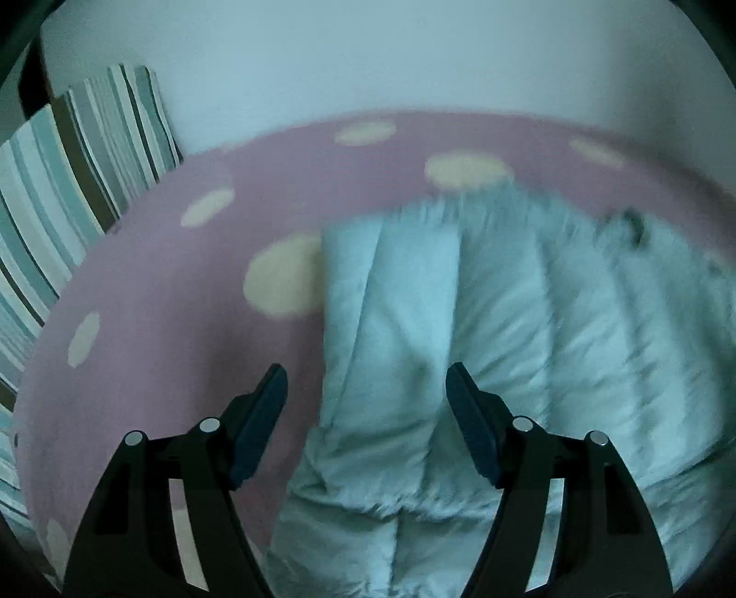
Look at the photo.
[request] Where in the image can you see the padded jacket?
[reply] <482, 322>
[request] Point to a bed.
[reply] <175, 285>
